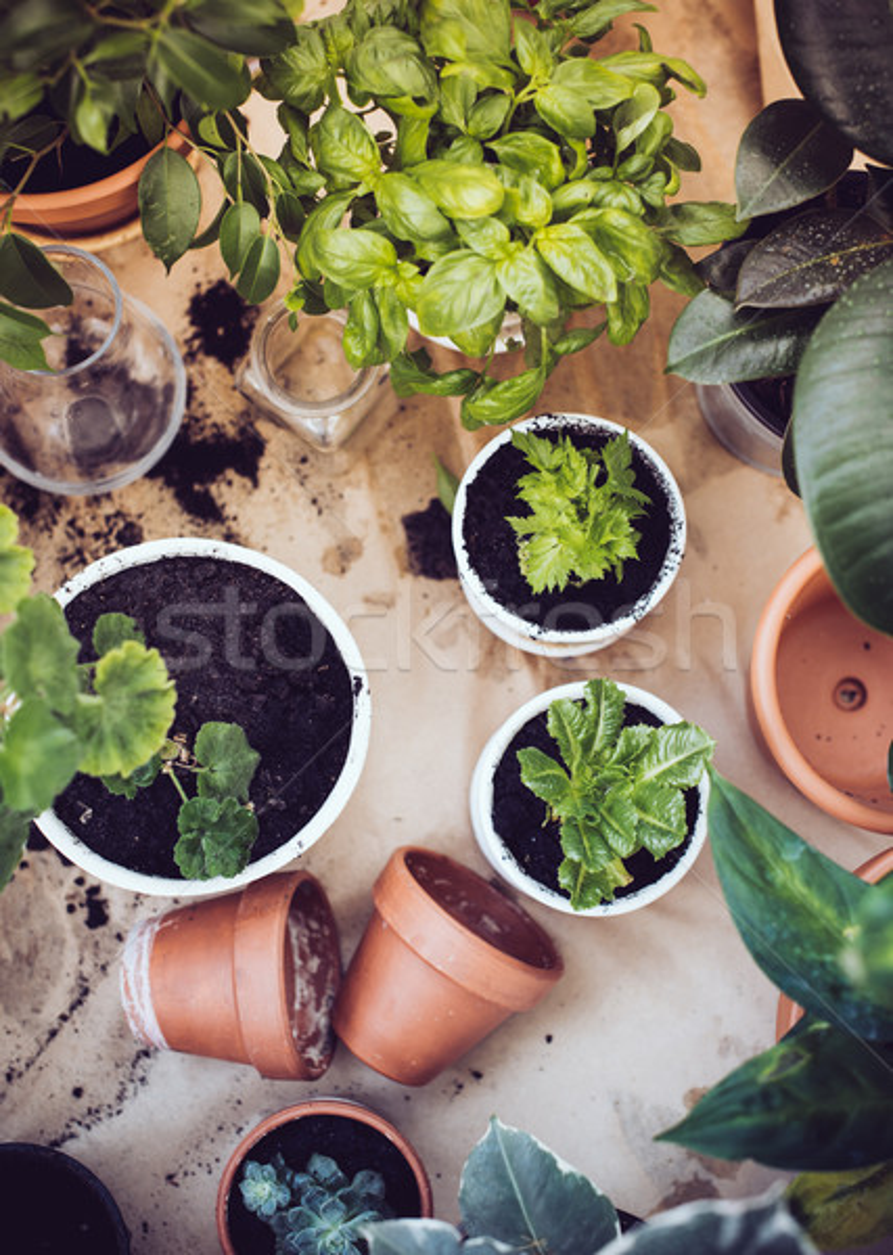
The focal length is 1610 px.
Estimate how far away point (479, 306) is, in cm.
65.1
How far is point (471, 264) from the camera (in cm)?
65.1
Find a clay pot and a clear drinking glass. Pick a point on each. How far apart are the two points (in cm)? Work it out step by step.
Clay pot: at (438, 967), depth ≈ 75.7 cm
Clear drinking glass: at (308, 377), depth ≈ 89.3 cm
Offset in the image plane ≈ 30.7 cm
Depth offset = 89.3 - 75.7 = 13.6 cm
Straight-line distance = sqrt(offset in the image plane^2 + depth offset^2) = sqrt(30.7^2 + 13.6^2) = 33.6 cm
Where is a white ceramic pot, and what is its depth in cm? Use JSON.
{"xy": [341, 781], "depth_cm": 77.7}
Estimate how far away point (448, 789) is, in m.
0.866
